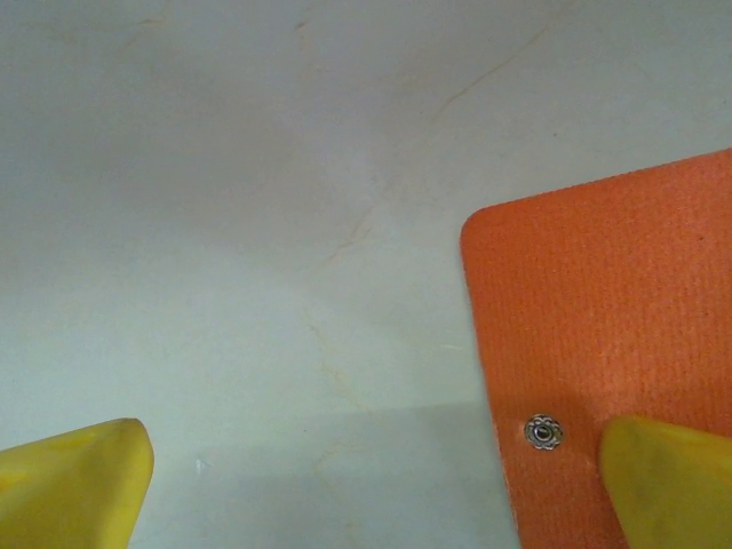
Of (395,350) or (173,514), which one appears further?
(173,514)

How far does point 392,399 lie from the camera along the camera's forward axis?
11.5 centimetres

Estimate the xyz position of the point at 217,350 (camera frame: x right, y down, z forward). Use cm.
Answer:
(-4.4, 2.3, 13.3)

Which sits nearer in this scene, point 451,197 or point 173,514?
point 451,197

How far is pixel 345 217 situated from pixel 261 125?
0.117 ft

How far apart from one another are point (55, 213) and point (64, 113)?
0.03 metres

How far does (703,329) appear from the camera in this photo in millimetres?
88

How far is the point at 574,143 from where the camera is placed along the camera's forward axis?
95 millimetres

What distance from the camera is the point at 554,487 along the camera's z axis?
0.10 metres

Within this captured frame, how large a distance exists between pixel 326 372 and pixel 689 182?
0.305 feet

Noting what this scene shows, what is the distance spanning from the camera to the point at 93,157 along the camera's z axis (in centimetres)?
14.5

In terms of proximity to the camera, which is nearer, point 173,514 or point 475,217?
point 475,217

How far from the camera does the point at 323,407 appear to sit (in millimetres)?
122

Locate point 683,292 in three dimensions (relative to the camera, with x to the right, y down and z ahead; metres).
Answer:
(0.063, 0.004, 0.089)

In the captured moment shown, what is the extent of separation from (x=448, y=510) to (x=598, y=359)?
0.173 feet

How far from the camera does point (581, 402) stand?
9.7cm

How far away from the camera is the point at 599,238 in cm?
9.4

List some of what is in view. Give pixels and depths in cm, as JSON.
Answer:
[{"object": "holder", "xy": [618, 319], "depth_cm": 9.4}, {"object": "patterned snap", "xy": [543, 432], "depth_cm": 10.1}]
